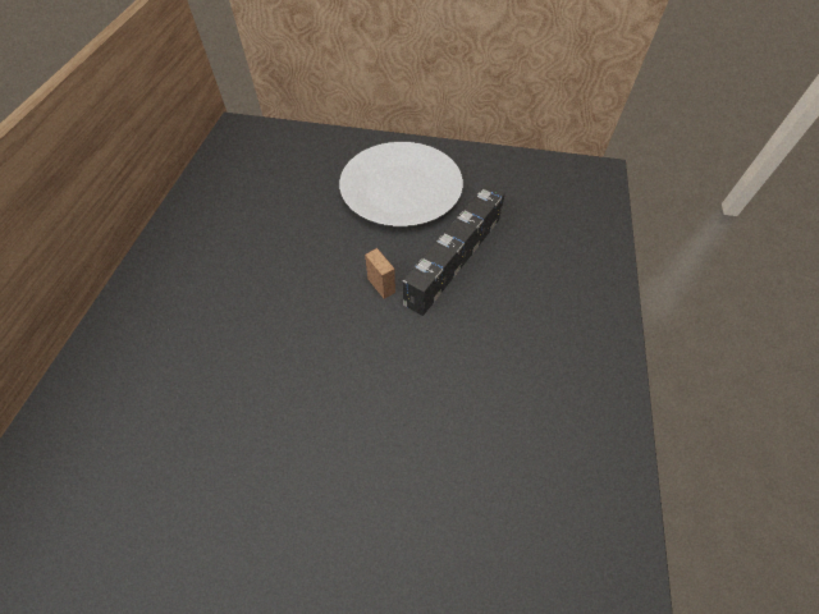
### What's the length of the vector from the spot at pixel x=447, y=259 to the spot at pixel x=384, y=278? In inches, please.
3.9 in

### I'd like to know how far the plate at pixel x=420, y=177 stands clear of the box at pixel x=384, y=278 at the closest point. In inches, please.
3.5 in

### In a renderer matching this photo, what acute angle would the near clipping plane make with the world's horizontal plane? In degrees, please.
34°

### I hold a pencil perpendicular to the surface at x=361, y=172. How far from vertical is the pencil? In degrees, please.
23°

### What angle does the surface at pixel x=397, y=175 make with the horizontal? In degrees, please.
0°

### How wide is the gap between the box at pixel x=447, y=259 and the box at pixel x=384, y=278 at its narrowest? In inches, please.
0.9 in

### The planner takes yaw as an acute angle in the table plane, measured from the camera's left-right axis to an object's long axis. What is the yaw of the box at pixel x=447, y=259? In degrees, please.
56°

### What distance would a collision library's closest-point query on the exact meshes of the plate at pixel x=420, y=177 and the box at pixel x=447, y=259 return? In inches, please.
1.5 in

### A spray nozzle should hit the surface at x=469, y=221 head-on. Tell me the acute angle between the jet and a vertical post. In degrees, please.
1°

